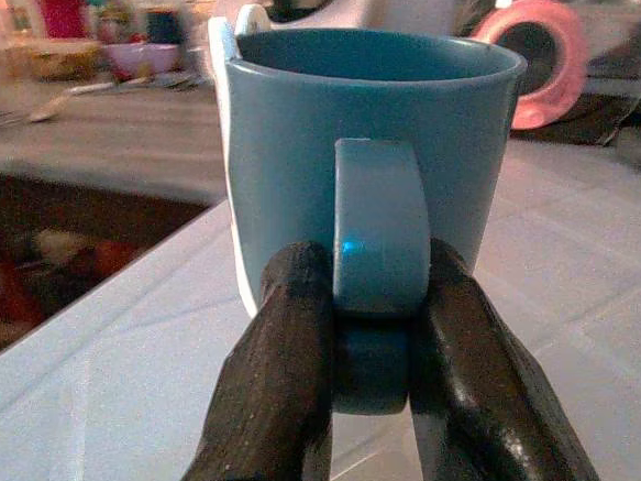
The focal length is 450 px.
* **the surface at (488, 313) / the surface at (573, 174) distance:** 45 cm
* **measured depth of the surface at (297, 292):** 7 cm
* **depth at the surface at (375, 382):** 8 cm
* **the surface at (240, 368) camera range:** 6 cm
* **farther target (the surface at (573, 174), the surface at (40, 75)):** The surface at (40, 75)
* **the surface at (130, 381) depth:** 18 cm
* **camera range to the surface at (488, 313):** 7 cm
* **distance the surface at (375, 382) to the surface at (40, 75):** 105 cm
